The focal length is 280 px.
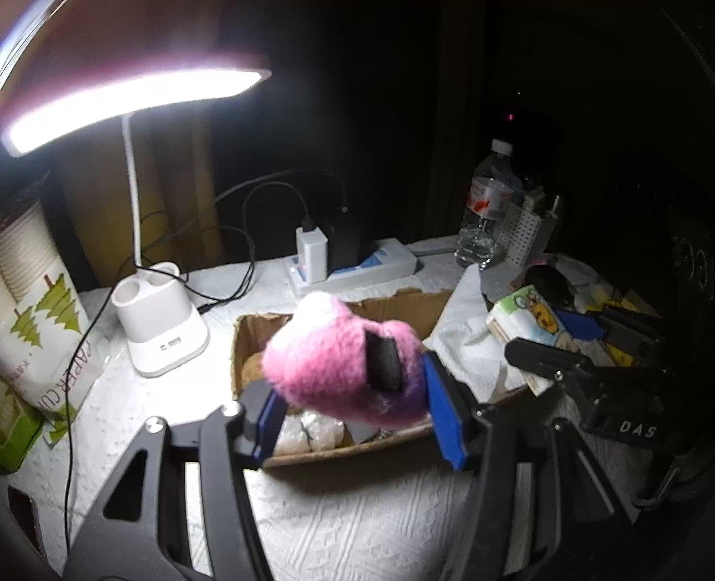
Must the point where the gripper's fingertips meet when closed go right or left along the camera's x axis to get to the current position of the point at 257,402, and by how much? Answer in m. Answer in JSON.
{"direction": "left", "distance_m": 0.032}

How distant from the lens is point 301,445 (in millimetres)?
170

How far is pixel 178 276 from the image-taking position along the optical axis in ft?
0.850

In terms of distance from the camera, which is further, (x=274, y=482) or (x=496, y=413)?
(x=274, y=482)

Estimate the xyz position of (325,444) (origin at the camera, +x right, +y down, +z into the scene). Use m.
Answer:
(-0.023, 0.115, 0.179)

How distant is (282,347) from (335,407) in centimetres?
2.8

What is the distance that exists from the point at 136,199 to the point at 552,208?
0.687 meters

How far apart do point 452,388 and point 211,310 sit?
314mm

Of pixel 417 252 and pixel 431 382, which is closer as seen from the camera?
pixel 431 382

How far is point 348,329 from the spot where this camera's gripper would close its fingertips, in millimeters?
38

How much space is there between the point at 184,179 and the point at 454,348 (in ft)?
1.510

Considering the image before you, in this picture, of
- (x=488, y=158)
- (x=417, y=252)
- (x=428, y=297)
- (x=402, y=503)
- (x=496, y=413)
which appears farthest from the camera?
(x=417, y=252)

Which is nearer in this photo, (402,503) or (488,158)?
(402,503)

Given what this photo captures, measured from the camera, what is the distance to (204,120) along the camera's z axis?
31.9cm

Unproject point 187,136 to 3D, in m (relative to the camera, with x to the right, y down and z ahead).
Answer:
(-0.261, -0.234, 0.316)

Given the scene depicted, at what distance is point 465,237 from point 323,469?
39.1 cm

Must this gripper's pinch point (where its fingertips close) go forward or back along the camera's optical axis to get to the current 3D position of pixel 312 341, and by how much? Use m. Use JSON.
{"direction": "back", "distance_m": 0.039}

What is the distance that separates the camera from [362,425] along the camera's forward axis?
200 mm

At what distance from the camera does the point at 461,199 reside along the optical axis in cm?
104.7

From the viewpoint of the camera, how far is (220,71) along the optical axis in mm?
96

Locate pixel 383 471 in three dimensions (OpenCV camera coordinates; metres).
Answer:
(0.023, 0.155, 0.194)

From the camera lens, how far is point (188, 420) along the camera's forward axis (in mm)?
201

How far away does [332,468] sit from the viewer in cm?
19.3

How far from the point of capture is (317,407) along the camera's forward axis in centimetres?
8.8

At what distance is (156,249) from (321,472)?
41.8 cm

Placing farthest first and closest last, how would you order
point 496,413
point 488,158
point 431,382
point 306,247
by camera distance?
point 488,158
point 306,247
point 431,382
point 496,413

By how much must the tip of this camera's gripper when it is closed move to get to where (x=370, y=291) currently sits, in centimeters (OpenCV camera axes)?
(2.0, -3.1, 24.3)
